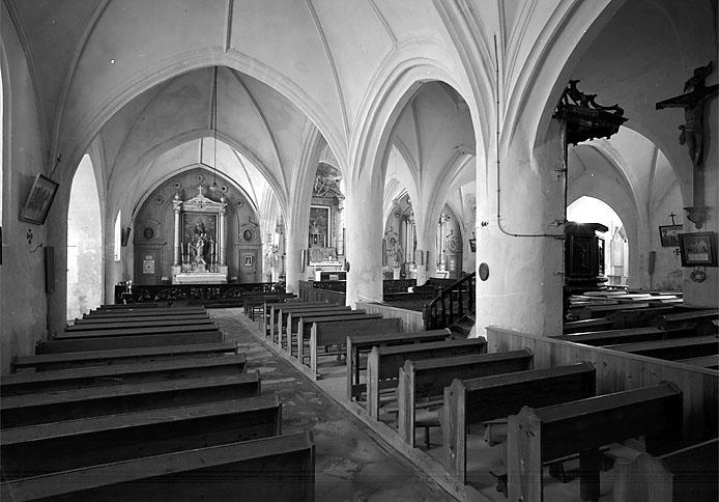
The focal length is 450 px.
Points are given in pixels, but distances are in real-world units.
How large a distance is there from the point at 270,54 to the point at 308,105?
132 centimetres

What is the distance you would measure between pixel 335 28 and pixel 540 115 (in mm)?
5286

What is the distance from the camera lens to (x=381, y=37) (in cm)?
854

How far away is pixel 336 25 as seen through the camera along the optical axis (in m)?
9.15

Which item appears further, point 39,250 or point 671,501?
point 39,250

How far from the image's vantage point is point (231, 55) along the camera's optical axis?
9.84 meters

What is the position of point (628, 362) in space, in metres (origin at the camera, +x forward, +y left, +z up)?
(3.80, -2.27, -0.94)

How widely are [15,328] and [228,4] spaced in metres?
7.02

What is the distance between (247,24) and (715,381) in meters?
9.77

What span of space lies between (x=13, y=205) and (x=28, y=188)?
25.9 inches

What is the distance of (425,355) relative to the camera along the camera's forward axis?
4.82 meters

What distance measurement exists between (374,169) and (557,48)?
498 centimetres

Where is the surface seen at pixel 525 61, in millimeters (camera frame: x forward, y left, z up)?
(5723, -2117, 2407)

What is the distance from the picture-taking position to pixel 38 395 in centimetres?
308

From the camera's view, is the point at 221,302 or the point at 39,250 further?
the point at 221,302

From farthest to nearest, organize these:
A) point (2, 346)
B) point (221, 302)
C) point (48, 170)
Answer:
1. point (221, 302)
2. point (48, 170)
3. point (2, 346)

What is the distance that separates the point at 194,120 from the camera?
49.9 ft

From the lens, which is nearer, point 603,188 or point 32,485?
point 32,485

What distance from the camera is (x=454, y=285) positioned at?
8.25m

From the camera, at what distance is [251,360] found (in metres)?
7.84

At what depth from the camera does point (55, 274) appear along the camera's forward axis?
759cm

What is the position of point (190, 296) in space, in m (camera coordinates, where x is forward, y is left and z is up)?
(17.42, 6.57, -1.75)

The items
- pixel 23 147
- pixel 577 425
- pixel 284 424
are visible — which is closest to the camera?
pixel 577 425
